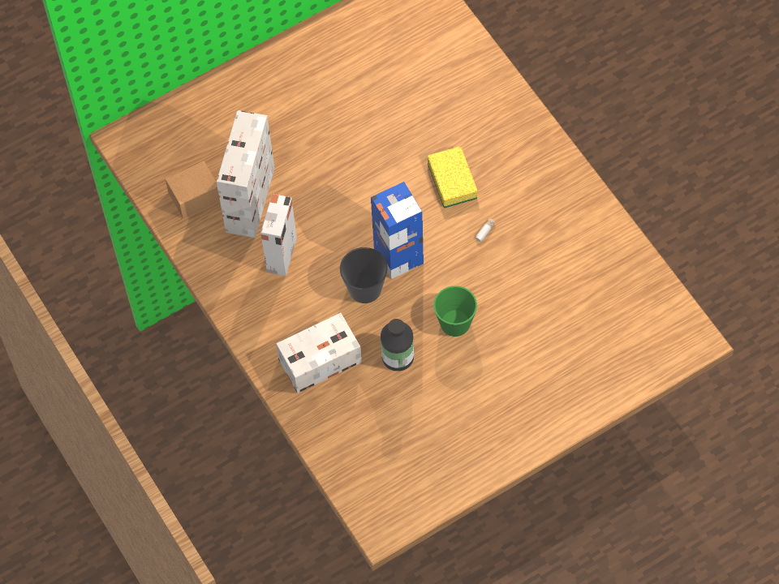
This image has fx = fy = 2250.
Between the spot at pixel (721, 440) and the plug located at (484, 229), the distance is 1.04 metres.
A string stretched from the box located at (398, 229) to the bottle located at (397, 345) would measure 0.21 metres.
Judging by eye, the bottle located at (397, 345) is 4.06 metres from the camera.
The spot at pixel (293, 379) has a depth from the camera of 4.10 metres.
As the crow flies, the spot at pixel (13, 544) to the sponge located at (452, 177) is 1.39 metres.
The 3D distance between the spot at pixel (446, 291) and the spot at pixel (593, 508) comes to 1.00 metres.
From the lens, the sponge located at (452, 177) is about 4.29 metres away.
Of the spot at pixel (721, 440) and the plug located at (484, 229), the one nearer the lens is the plug located at (484, 229).
